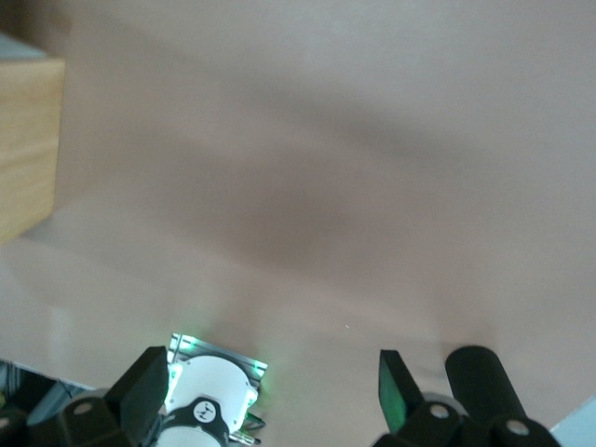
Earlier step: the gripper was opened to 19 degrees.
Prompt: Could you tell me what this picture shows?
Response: A plain beige surface with soft shadows, a light wooden block-like object at the upper left, black gripper parts along the bottom, and a white device with greenish lights between them.

Prompt: Can you tell how far the point at (552, 366) is from the camera, in millimeters? Digits only.
Response: 629

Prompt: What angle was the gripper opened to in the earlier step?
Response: 19 degrees

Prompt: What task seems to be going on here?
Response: Unclear; the gripper is over a bare surface

Prompt: Report the depth value at the point at (442, 384). Use millimeters. Digits only.
Response: 679

